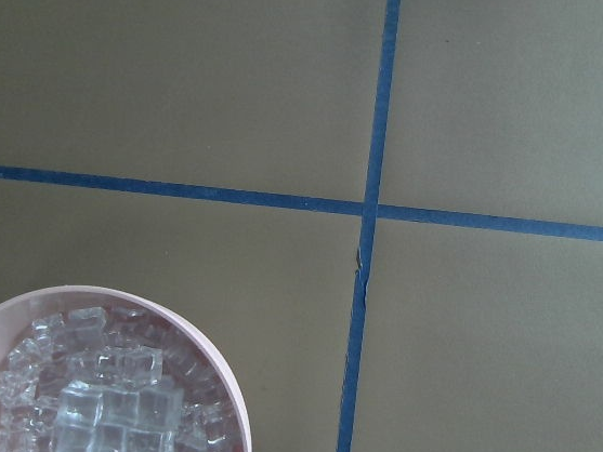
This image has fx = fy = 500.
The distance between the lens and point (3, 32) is 41.0 cm.
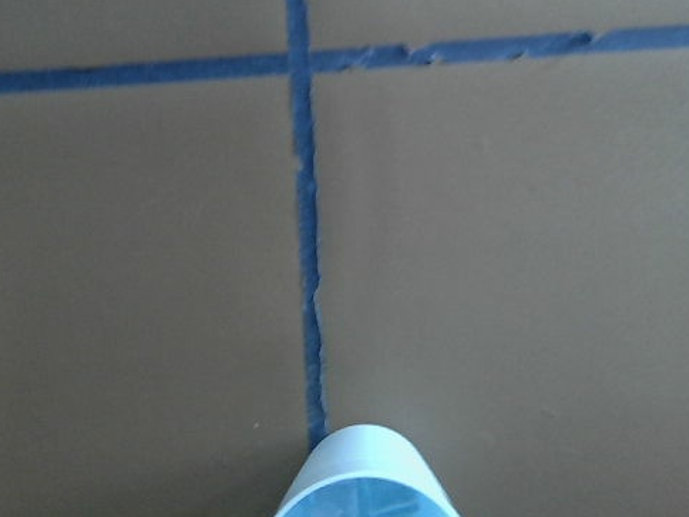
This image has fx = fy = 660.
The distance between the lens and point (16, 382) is 30.5 cm.
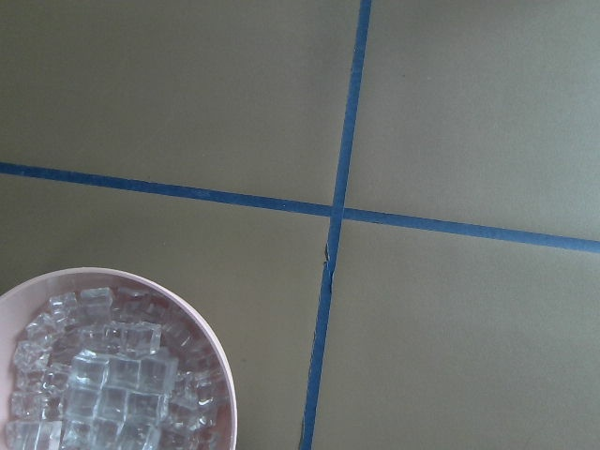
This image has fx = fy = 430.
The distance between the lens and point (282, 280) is 38.3 cm.
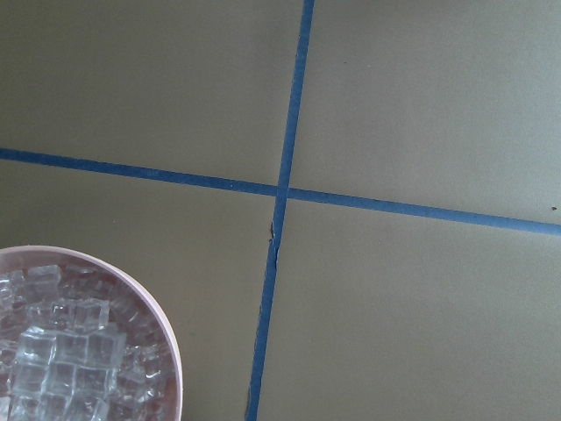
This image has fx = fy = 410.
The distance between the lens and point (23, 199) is 37.1 cm.
